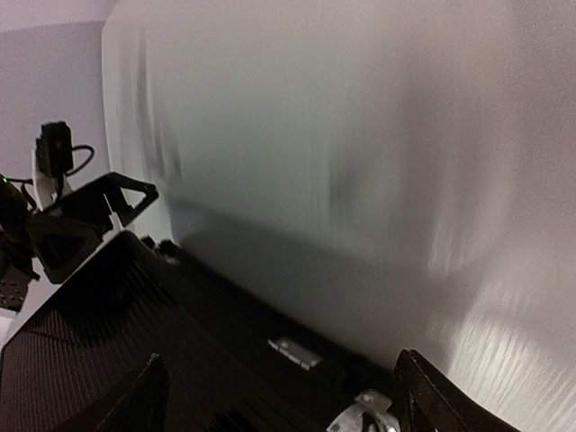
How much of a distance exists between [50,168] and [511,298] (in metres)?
0.359

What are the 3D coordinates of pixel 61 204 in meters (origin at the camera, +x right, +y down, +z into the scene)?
(-0.223, -0.012, 0.260)

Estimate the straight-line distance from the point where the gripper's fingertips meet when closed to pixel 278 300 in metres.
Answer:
0.105

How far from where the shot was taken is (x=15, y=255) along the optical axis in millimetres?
269

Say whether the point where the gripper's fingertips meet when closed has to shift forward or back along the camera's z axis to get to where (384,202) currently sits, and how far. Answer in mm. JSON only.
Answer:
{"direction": "forward", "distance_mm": 27}

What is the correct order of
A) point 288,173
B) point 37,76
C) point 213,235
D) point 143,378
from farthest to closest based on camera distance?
point 37,76
point 213,235
point 288,173
point 143,378

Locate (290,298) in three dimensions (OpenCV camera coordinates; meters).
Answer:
(0.005, 0.051, 0.187)

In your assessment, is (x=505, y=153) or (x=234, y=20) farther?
(x=234, y=20)

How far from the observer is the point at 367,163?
122mm

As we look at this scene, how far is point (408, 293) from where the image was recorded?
4.71 inches

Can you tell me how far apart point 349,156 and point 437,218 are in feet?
0.150

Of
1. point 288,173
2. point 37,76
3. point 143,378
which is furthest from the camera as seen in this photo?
point 37,76

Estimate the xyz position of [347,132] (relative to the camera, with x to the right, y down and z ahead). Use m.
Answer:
(0.028, -0.035, 0.126)

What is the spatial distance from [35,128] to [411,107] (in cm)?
69.3

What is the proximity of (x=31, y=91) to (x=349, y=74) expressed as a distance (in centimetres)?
67.1

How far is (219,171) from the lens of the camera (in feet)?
0.724

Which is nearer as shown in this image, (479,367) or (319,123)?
(479,367)

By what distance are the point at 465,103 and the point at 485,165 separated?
21 mm

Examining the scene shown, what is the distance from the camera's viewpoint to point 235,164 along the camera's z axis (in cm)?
20.0

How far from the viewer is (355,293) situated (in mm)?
144

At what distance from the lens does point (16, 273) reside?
273 millimetres

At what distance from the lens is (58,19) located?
1.180 feet

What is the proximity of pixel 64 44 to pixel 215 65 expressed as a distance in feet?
1.851

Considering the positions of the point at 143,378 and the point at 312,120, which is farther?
the point at 312,120

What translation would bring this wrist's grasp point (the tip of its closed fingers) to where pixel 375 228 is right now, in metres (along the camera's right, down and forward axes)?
(0.040, -0.047, 0.033)

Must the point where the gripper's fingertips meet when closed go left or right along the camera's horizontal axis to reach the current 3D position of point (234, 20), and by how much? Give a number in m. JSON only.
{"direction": "left", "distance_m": 0.029}

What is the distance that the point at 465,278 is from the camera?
9.8 cm
